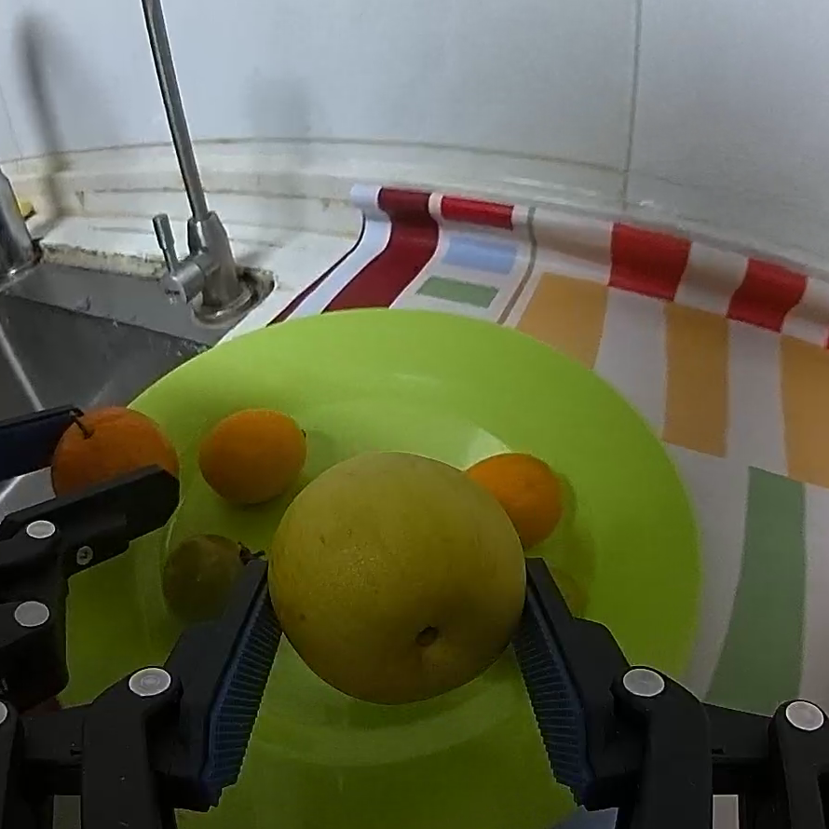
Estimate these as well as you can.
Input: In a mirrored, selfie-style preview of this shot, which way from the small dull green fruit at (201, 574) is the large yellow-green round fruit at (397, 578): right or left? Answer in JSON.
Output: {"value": "left"}
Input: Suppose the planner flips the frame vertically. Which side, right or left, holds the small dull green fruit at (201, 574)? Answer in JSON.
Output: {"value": "left"}
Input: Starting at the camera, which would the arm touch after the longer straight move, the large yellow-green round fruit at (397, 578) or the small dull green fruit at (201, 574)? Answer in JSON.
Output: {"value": "the small dull green fruit"}
